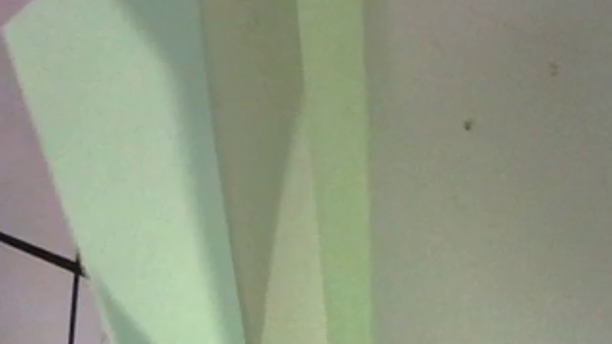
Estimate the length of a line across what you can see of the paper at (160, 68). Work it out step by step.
Real span ≈ 7.2 cm
Opposite edges: (17, 74), (361, 60)
Span in the image = √((361 − 17)² + (74 − 60)²) = 344 px
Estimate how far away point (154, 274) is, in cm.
13.7
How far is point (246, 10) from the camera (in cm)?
12.7
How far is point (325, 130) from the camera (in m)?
0.152
